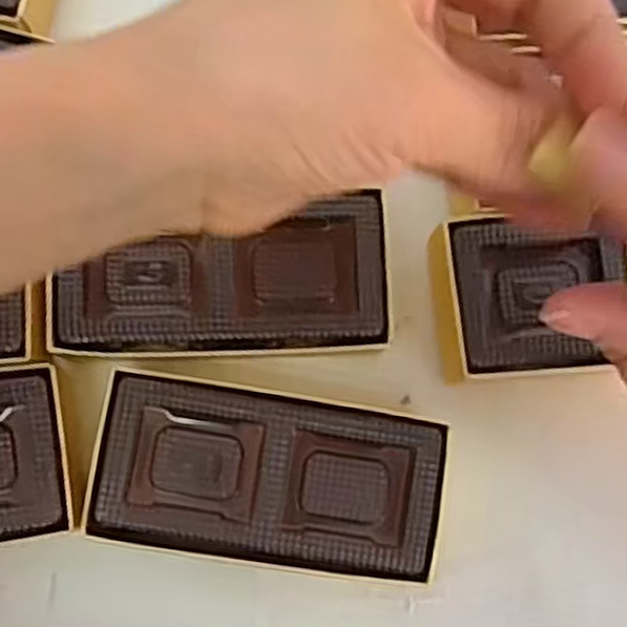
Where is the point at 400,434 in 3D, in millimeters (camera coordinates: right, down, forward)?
(29, 41, 277)

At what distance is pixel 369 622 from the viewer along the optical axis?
0.292 meters

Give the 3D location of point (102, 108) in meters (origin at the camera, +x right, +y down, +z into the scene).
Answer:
(-0.044, -0.042, 0.175)

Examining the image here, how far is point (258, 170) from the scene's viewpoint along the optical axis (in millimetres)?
184

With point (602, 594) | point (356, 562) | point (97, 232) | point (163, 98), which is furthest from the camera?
point (602, 594)

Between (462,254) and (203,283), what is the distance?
0.089m

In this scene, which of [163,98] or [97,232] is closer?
[163,98]

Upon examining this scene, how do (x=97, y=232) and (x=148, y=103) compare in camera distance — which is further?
(x=97, y=232)

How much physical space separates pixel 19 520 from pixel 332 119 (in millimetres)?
171

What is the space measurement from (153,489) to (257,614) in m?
0.064

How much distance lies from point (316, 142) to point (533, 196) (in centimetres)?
5.2

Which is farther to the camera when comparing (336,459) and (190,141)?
(336,459)

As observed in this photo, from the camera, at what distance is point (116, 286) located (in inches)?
11.12

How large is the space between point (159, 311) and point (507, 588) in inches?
6.31

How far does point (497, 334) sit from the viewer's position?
0.927 ft

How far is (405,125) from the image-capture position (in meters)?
0.182

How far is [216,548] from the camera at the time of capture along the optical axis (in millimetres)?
270

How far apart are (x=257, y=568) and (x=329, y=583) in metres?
0.027

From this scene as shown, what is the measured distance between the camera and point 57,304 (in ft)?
0.903

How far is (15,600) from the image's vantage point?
28.4cm

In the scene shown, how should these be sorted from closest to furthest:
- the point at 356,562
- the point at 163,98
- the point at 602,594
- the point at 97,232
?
the point at 163,98 → the point at 97,232 → the point at 356,562 → the point at 602,594

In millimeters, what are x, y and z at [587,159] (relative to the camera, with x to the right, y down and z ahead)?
(59, -33, 182)

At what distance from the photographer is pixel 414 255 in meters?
0.313
